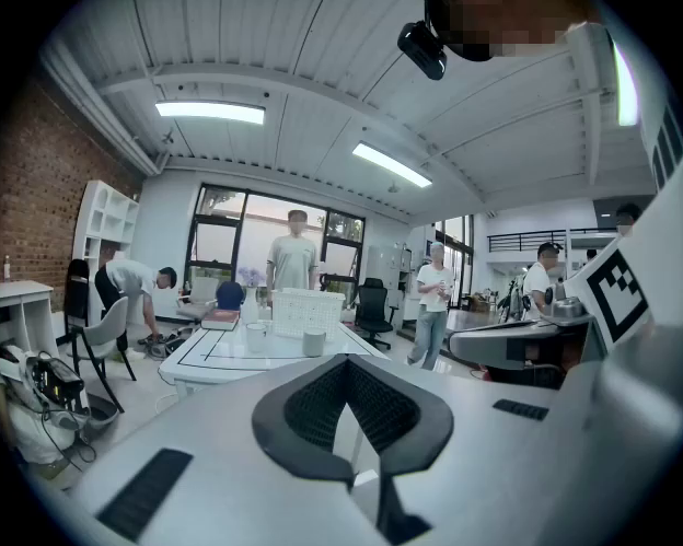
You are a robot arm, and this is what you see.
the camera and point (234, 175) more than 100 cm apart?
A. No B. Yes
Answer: B
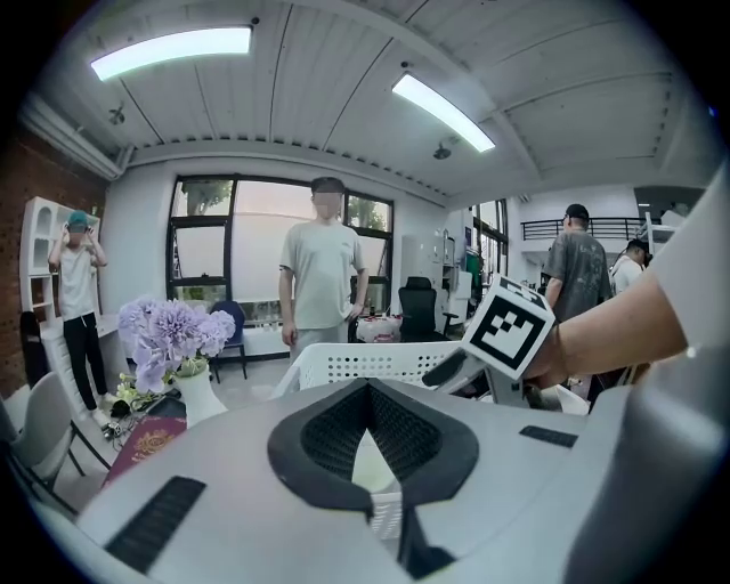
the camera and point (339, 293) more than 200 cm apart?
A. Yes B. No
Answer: B
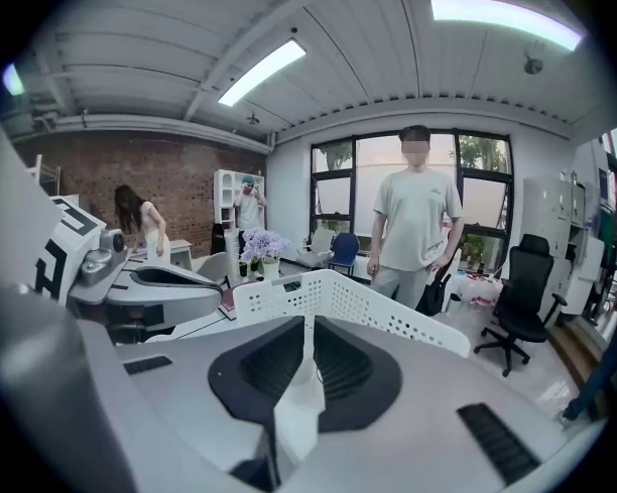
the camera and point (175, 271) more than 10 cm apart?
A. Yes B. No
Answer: A
